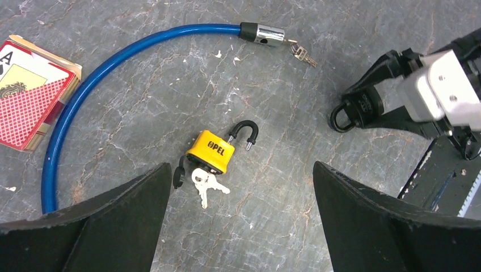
Input: For a robot that picked up the black shackle located at (246, 123), which way would it carry it to reach the playing-card box located at (39, 76), left or right in the frame?
Output: Left
Input: With respect to the image's vertical axis, is the playing-card box located at (39, 76) displaced down or up from the black shackle located at (246, 123)?
Output: Up
Input: With a forward move of 8 cm, do the fingertips end up short of where they'd be level with the playing-card box located at (39, 76)? (yes/no)
Output: Yes
